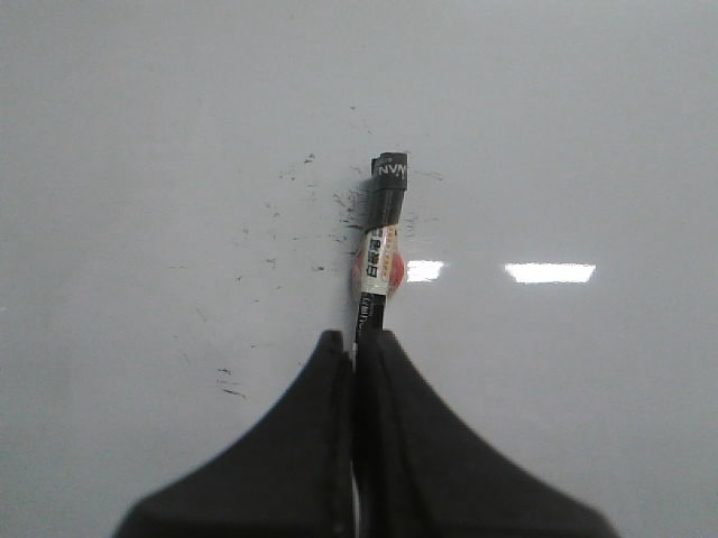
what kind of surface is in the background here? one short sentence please it's a shiny white surface with some dark smudges on it.
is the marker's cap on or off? looks like it's on
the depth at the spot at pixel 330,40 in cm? approximately 34.4 cm
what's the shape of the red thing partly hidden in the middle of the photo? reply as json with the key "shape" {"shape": "round"}
